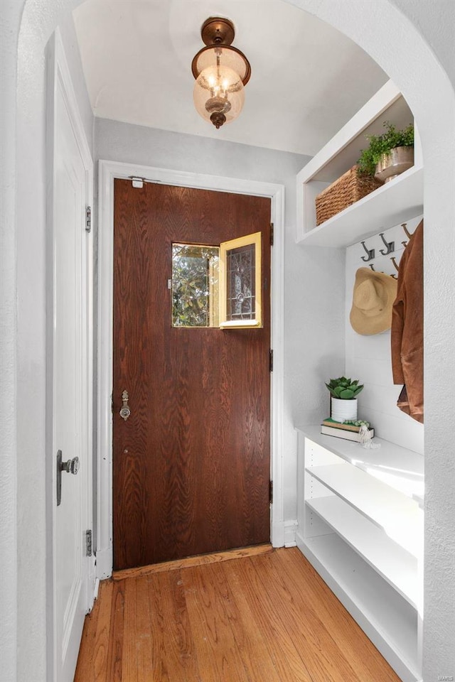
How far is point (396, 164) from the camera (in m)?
1.40
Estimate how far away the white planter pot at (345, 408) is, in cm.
202.1
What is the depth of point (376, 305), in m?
1.86
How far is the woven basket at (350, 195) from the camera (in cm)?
172.3
